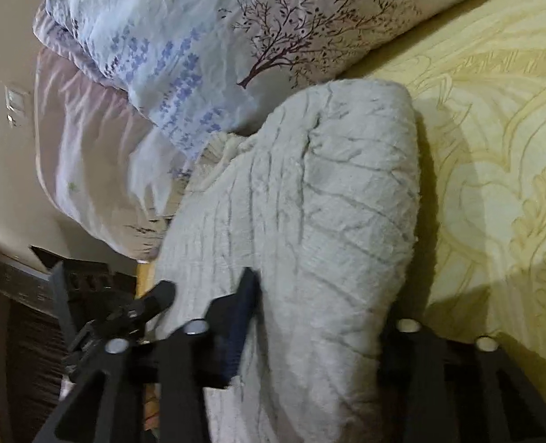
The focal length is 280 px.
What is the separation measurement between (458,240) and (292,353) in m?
0.076

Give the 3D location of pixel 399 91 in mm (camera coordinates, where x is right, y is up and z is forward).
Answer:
(54, 57, 100)

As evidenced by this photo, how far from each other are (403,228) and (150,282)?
63.7 centimetres

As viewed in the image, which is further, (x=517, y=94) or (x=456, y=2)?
(x=456, y=2)

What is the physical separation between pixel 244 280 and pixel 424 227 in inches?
3.12

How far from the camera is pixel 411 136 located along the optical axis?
0.303ft

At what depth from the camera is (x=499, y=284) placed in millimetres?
69

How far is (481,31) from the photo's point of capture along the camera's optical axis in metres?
0.087

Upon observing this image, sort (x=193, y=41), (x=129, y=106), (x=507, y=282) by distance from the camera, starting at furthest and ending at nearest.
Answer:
(x=129, y=106)
(x=193, y=41)
(x=507, y=282)

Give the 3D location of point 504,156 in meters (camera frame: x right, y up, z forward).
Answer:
(0.090, 0.025, 0.076)

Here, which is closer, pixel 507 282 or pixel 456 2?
pixel 507 282

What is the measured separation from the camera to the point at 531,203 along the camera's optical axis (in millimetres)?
64

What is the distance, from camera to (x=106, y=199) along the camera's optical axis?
1.315 ft

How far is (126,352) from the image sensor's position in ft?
0.230

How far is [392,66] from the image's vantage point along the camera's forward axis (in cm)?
14.1

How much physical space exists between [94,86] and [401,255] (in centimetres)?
37.1

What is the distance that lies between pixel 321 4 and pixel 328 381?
0.177 m

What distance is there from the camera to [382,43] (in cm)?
14.3

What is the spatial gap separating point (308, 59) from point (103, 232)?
1.670 feet

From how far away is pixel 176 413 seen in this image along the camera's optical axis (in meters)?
0.049

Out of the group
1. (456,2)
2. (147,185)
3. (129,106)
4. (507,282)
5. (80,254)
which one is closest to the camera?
(507,282)

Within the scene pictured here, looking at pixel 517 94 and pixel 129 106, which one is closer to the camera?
pixel 517 94

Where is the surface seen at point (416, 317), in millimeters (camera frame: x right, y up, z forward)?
(56, -39, 95)
